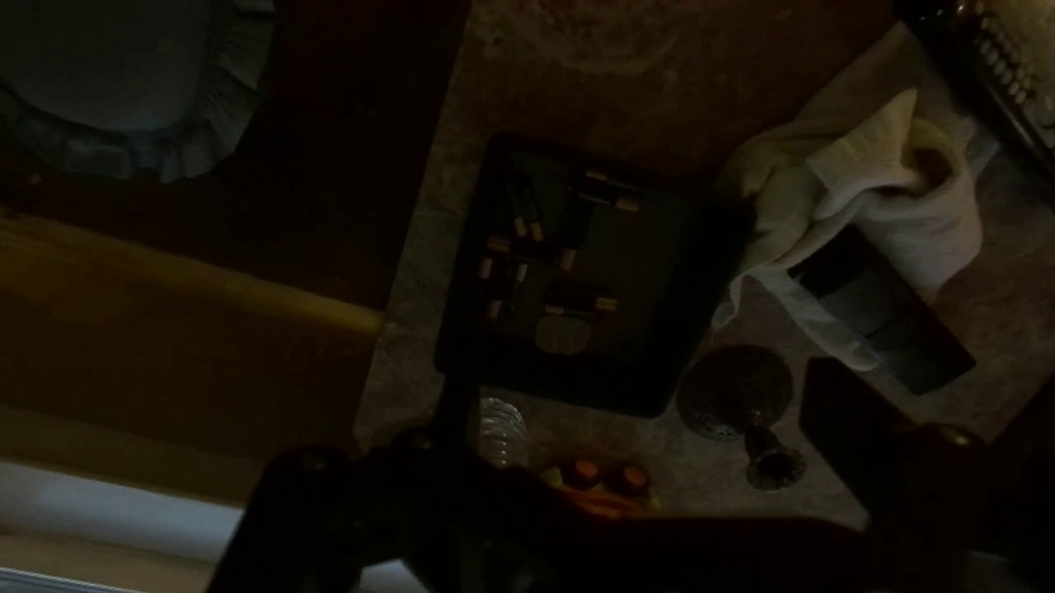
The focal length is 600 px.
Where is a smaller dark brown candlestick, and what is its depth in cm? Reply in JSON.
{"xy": [733, 391], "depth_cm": 47.9}
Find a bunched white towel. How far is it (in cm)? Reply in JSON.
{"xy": [890, 217], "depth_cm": 36.1}
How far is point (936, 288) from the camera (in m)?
0.43
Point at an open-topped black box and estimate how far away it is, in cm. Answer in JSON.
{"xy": [648, 256], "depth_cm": 43.3}
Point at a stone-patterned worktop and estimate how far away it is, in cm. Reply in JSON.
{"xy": [569, 91], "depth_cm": 38.5}
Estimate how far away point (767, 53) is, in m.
0.38
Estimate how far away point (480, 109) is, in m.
0.39
